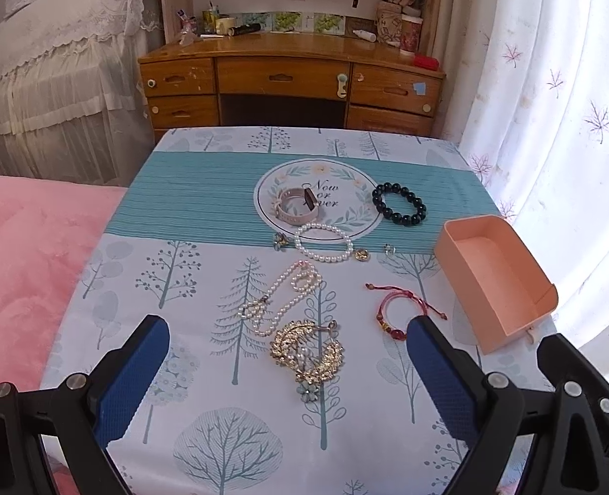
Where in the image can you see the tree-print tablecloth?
(217, 454)

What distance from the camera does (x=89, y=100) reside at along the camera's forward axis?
924 mm

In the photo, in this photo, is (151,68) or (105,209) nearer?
(105,209)

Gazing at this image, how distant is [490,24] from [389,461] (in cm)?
98.0

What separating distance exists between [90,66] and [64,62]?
21.2 centimetres

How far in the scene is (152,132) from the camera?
1235 millimetres

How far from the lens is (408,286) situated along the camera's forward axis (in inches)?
14.24

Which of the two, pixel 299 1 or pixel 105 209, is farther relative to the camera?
pixel 299 1

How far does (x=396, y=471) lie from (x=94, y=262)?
17.64 inches

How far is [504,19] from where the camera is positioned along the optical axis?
1.535ft

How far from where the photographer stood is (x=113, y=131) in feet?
3.39

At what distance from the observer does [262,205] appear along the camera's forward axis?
0.45m

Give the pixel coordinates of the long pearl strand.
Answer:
(281, 299)

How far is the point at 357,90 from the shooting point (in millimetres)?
972

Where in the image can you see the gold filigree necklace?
[307, 351]

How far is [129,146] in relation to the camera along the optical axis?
1.14 meters

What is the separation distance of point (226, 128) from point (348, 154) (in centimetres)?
27.1

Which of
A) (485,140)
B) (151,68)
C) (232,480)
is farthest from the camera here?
(151,68)

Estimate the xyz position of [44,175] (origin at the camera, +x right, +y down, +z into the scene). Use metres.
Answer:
(-1.453, -0.376, 1.194)

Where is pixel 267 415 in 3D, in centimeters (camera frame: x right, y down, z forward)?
(-3.3, 16.1, 25.5)
